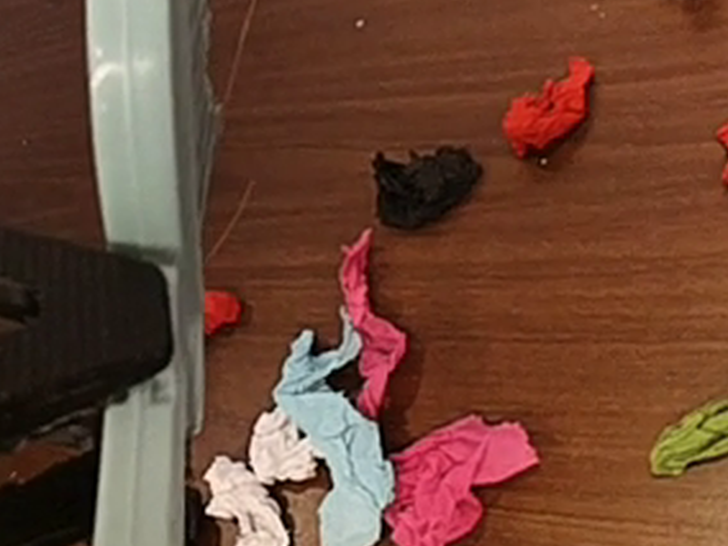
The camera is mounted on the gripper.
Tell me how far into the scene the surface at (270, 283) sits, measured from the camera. 0.445 m
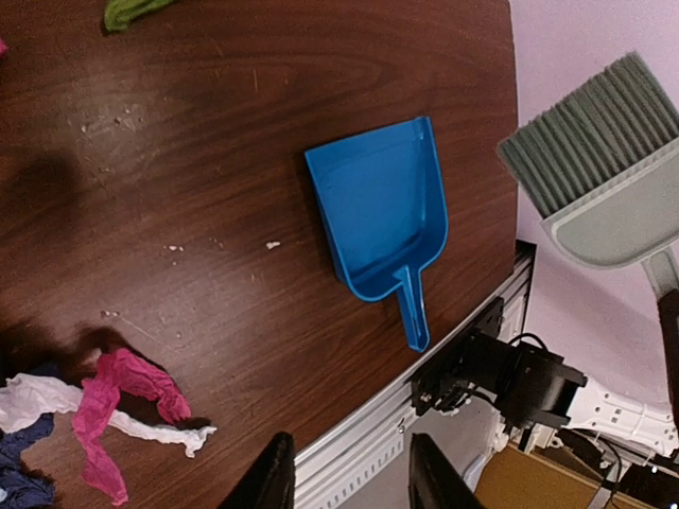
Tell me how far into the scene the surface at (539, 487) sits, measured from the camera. 2.073 m
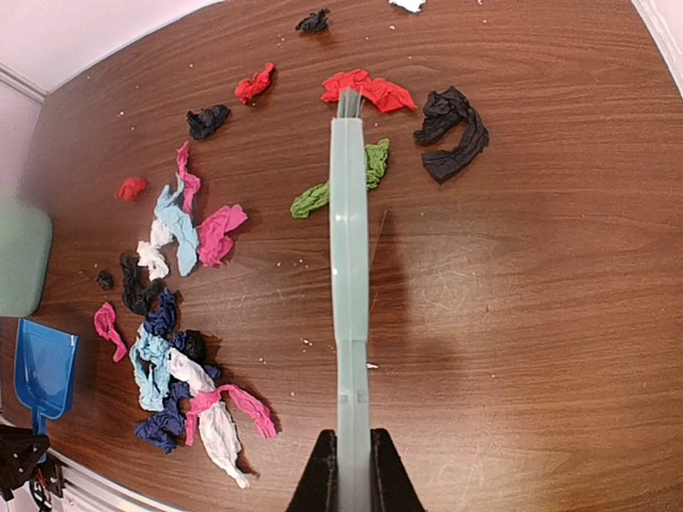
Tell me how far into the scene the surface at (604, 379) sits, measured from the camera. 0.238 m
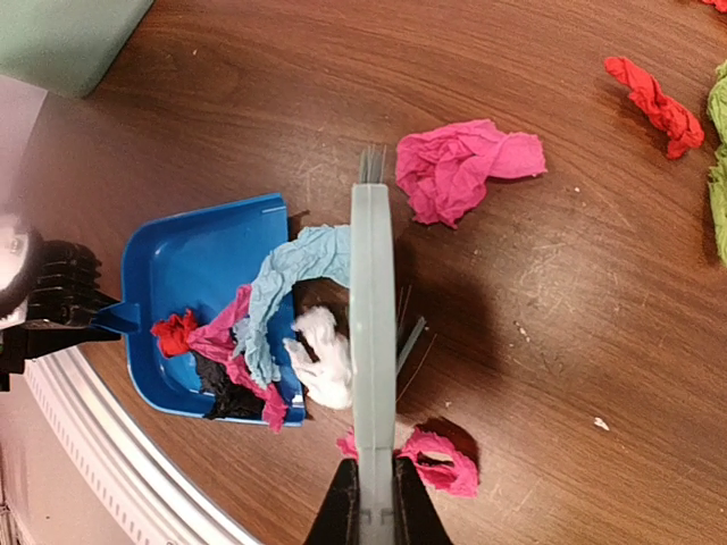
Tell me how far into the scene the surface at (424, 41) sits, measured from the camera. 0.197 m
